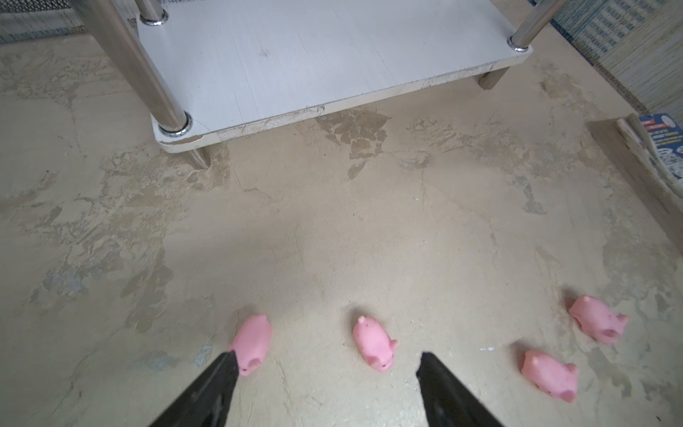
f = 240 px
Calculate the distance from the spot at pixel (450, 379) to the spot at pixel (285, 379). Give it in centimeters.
around 19.3 cm
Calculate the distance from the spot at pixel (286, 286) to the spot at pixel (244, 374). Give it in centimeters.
around 7.8 cm
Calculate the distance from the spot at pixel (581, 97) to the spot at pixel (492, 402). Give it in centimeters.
around 48.9 cm
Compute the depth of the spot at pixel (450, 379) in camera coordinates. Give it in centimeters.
around 7.7 cm
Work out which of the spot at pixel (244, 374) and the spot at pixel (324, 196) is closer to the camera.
the spot at pixel (244, 374)
